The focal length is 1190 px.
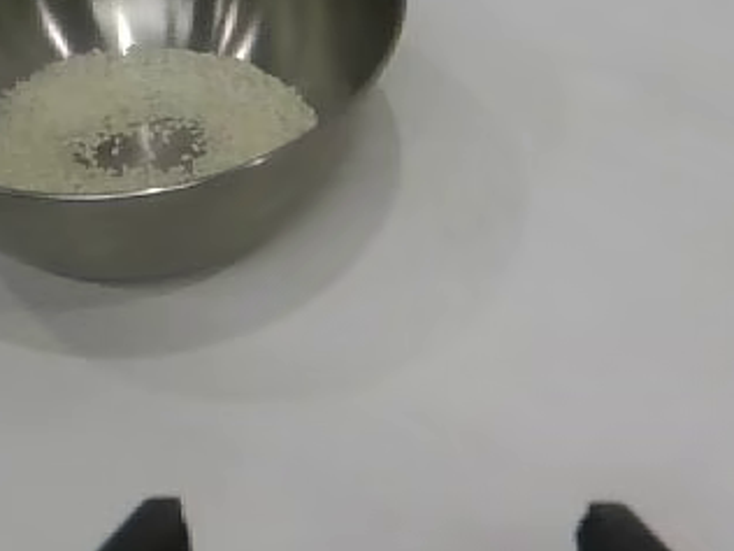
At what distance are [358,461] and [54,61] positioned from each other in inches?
9.50

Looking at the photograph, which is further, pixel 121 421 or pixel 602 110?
pixel 602 110

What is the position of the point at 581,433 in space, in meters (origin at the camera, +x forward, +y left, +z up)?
(0.430, -0.078, -0.057)

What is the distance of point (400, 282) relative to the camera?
1.568ft

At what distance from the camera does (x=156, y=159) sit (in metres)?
0.516

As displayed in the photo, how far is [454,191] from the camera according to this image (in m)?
0.513

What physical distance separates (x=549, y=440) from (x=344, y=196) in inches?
5.70

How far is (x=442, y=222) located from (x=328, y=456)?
0.124 meters

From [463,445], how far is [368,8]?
18.4cm

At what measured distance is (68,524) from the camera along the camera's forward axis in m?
0.407

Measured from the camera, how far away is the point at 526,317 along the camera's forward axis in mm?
466

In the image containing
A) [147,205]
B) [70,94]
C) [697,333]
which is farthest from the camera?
[70,94]

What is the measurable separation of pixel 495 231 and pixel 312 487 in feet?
0.469

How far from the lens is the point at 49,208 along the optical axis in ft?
1.272

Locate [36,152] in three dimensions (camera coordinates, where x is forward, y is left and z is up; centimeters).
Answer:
(51.1, 14.0, 5.2)

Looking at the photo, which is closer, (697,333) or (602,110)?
(697,333)

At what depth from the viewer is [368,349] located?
1.495ft

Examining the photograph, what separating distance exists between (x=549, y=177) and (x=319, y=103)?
0.105 metres

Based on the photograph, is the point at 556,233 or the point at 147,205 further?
the point at 556,233

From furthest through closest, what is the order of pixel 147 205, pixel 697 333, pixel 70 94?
pixel 70 94 → pixel 697 333 → pixel 147 205

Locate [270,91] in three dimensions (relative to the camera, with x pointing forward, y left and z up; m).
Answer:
(0.530, 0.043, 0.082)

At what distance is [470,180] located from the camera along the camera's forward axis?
0.517 meters

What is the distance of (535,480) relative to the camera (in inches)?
16.46
